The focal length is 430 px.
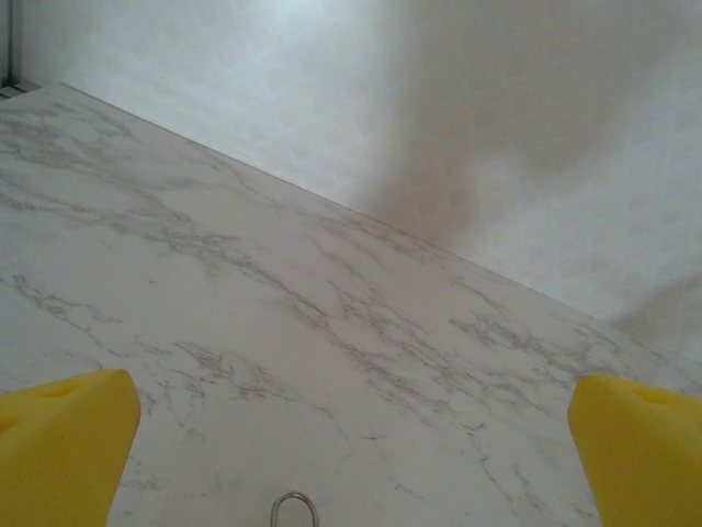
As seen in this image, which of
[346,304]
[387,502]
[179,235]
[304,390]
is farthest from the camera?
[346,304]

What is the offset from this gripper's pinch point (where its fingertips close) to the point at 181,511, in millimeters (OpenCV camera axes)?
(-96, 111, 146)

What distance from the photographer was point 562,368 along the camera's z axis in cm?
54.1

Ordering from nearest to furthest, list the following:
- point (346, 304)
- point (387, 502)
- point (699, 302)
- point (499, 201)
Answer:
point (387, 502) → point (346, 304) → point (499, 201) → point (699, 302)

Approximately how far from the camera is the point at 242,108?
554 mm

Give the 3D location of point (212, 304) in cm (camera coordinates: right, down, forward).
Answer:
(-11.9, 3.7, 37.0)

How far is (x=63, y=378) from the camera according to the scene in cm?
27.3

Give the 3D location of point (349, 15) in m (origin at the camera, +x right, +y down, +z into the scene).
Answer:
(0.000, -0.280, 0.487)

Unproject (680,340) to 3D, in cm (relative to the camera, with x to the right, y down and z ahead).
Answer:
(57.2, 13.7, 73.4)

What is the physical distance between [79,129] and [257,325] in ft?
1.078

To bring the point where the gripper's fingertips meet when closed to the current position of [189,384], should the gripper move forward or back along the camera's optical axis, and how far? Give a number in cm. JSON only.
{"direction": "forward", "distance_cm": 20.7}

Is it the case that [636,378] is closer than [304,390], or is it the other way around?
[304,390]

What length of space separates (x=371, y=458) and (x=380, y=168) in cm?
38.5

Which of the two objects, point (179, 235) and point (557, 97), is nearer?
point (179, 235)

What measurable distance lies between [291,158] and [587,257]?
0.466m

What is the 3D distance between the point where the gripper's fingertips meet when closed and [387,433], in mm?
274

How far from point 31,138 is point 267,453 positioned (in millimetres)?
400

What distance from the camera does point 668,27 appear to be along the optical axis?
0.472 m

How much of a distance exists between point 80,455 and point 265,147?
1.784 feet

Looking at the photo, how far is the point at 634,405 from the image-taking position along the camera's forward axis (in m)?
0.075

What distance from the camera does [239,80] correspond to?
53.5cm

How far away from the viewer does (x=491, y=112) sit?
0.537 meters

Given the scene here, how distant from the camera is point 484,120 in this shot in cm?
54.3

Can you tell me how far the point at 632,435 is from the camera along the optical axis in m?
0.075

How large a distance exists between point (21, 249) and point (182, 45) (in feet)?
1.046

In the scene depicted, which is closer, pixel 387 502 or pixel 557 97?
pixel 387 502

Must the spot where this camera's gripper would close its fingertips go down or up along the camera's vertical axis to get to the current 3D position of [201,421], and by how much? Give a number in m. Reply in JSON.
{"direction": "down", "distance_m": 0.077}
